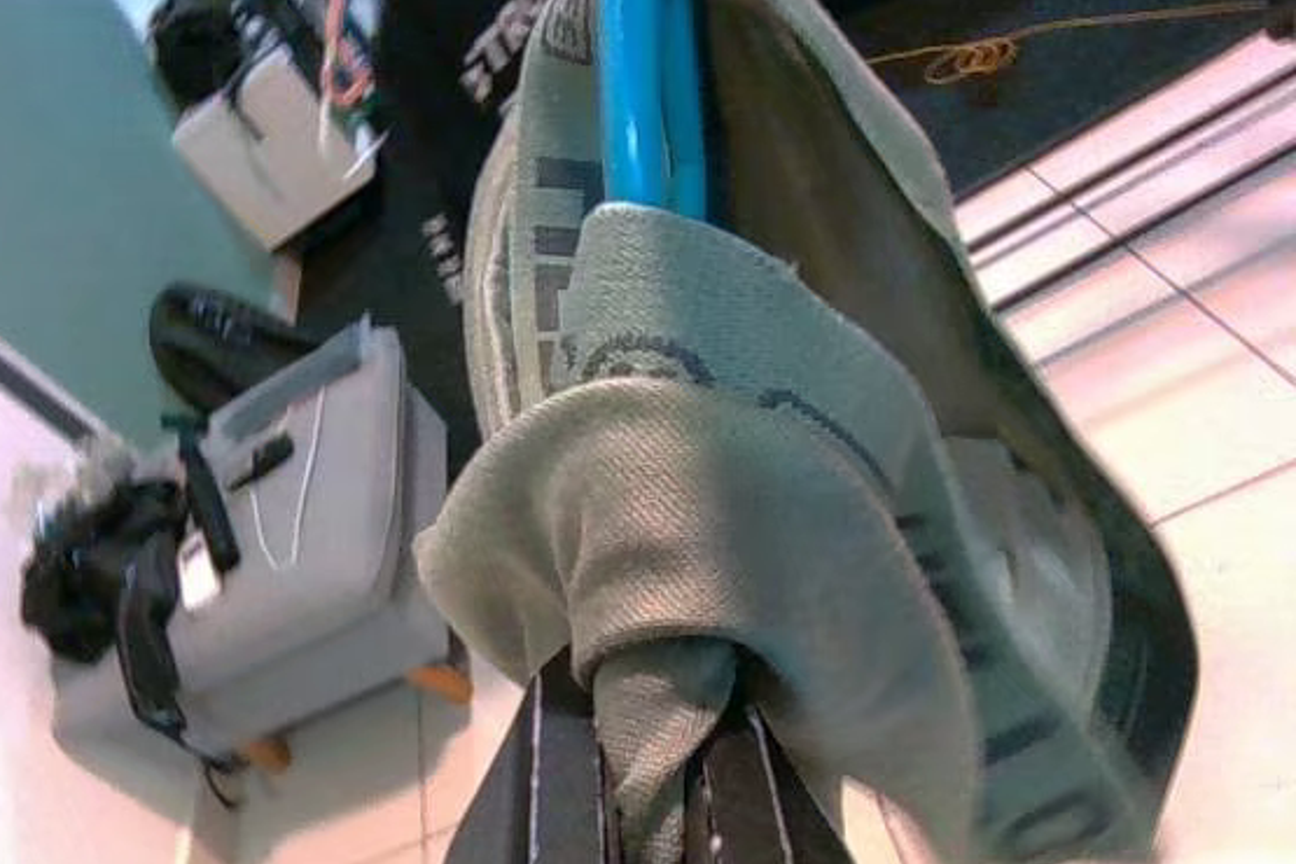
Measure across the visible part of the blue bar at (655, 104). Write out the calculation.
Actual size ~ 1.2 cm
Edges: (600, 107), (701, 102)
Apparent size = sqrt((701 - 600)**2 + (107 - 102)**2) = 101 px
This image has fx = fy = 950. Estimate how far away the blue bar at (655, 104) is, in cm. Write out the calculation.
Distance = focal length * actual size / apparent size = 950 * 1.2 / 101 = 11.3 cm
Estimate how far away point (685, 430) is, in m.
0.082
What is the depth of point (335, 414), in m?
1.143
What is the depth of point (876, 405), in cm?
9.8
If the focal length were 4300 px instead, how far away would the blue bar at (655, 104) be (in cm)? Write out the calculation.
Distance = focal length * actual size / apparent size = 4300 * 1.2 / 101 = 51.1 cm
